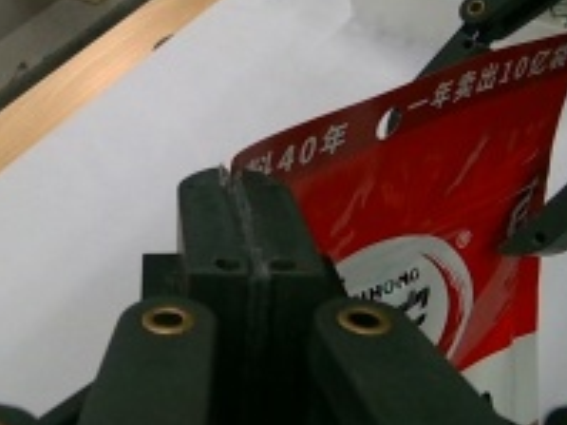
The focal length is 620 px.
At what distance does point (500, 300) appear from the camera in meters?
0.198

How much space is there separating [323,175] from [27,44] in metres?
1.705

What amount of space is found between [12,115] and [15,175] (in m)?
0.102

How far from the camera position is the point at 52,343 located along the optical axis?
347mm

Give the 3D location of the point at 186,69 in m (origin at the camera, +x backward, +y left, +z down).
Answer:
(-0.504, 0.081, -0.118)

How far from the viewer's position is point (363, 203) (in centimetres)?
15.5

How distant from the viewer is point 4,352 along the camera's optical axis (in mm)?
344

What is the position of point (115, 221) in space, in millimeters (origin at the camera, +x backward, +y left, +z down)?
(-404, 113, 6)

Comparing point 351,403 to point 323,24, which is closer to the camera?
point 351,403

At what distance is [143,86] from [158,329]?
451 mm

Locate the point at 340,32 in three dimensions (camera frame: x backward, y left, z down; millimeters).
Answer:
(-521, -45, -148)

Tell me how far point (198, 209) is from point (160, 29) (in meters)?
0.521

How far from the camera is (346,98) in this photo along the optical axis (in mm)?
470

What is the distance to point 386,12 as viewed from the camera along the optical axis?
0.502m

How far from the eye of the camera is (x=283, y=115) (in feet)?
1.515

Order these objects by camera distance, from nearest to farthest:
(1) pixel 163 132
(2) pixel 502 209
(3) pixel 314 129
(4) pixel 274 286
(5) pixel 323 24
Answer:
(4) pixel 274 286 < (3) pixel 314 129 < (2) pixel 502 209 < (1) pixel 163 132 < (5) pixel 323 24

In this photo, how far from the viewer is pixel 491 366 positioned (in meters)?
0.203

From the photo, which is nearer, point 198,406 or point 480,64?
point 198,406

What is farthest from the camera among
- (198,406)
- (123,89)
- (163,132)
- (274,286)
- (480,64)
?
(123,89)

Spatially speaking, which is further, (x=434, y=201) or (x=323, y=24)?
(x=323, y=24)

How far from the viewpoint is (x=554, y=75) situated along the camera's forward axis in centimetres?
17.8

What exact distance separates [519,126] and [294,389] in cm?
12.2

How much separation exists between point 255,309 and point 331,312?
1.0 cm
